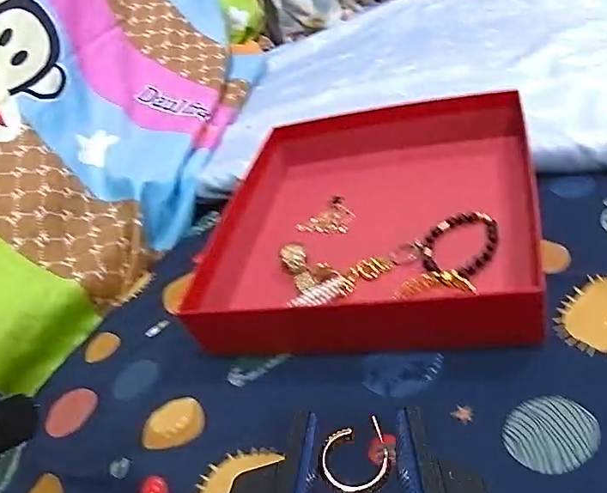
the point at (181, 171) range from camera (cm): 61.0
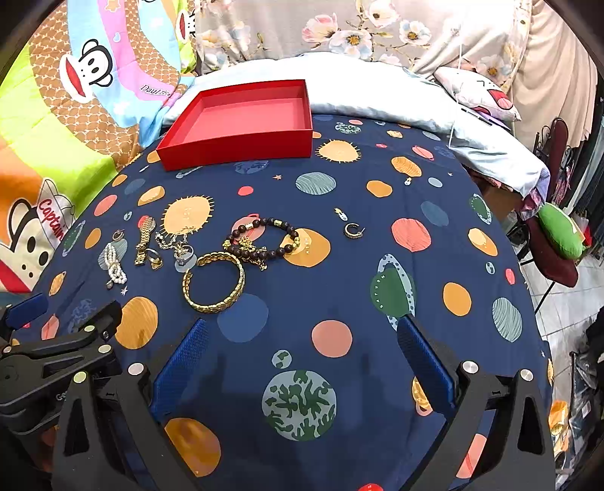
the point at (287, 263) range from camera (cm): 20.8
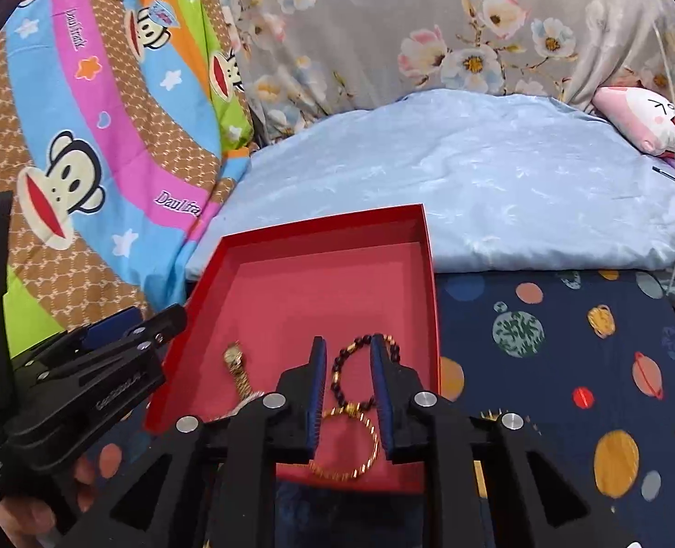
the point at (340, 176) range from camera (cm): 50.1
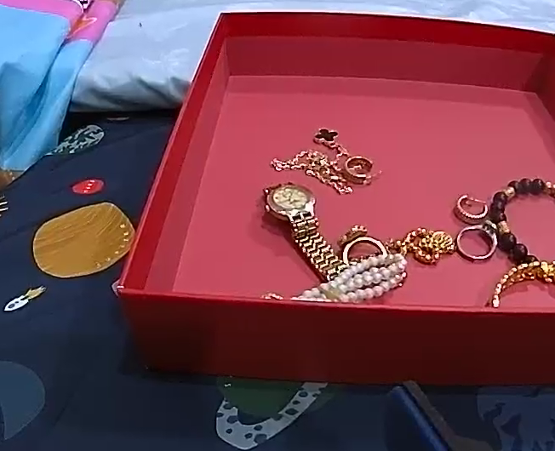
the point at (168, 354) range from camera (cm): 17.8
